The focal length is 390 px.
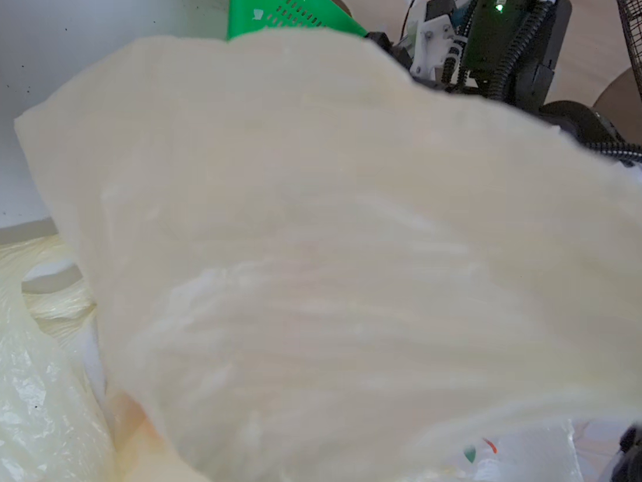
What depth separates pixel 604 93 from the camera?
607 mm

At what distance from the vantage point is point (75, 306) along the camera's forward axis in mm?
279

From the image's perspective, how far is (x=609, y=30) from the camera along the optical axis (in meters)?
0.60

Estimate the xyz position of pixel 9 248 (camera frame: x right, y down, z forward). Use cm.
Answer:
(-22.1, 0.5, 26.4)

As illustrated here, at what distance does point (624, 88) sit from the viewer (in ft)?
1.94

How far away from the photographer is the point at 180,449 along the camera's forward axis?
0.09m

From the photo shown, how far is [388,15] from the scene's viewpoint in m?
0.68

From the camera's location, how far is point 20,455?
23.7 cm

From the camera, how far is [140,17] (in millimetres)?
385

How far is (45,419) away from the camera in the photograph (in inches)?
9.89

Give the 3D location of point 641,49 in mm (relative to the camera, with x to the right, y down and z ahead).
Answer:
(409, -227, 542)
